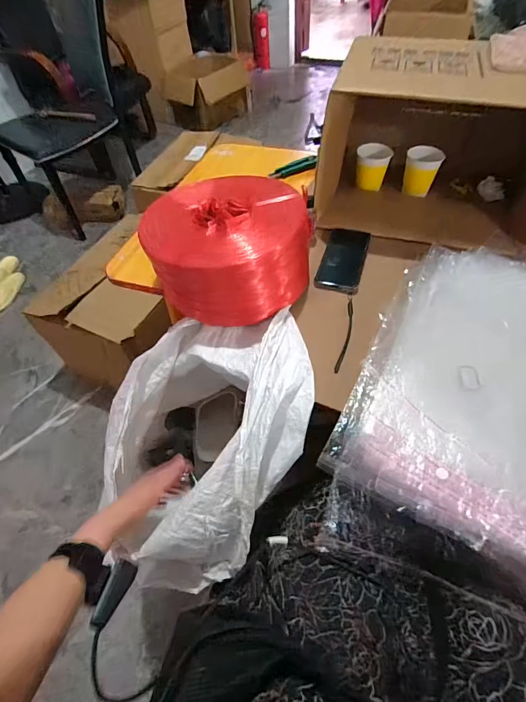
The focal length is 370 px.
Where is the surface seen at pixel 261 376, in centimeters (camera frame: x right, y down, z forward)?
(-0.3, 3.7, 52.7)

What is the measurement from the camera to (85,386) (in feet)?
4.587

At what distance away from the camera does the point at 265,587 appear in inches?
19.11

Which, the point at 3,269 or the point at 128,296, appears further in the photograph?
the point at 3,269

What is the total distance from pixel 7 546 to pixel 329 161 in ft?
4.517

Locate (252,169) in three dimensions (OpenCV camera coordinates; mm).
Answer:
(-28, -476, 959)

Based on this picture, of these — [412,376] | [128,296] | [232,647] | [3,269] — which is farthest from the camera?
[3,269]

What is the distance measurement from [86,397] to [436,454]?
1292mm

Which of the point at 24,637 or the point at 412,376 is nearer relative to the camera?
the point at 24,637

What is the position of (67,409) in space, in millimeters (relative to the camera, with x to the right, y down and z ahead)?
(-715, 214, 1338)

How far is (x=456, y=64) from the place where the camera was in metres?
0.601

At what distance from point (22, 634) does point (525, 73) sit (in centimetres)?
98.1

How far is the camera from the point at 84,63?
6.285 ft

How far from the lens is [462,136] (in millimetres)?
799

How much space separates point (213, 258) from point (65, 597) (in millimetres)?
455

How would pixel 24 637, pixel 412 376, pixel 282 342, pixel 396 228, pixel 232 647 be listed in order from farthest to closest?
1. pixel 396 228
2. pixel 282 342
3. pixel 412 376
4. pixel 232 647
5. pixel 24 637

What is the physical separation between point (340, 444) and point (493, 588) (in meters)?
0.248

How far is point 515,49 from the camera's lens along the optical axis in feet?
2.043

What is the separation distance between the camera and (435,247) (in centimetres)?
64.1

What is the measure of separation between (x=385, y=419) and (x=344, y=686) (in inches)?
10.89

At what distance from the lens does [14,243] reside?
201.8 cm

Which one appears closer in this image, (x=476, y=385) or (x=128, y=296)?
(x=476, y=385)

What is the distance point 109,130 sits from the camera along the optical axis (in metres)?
2.148
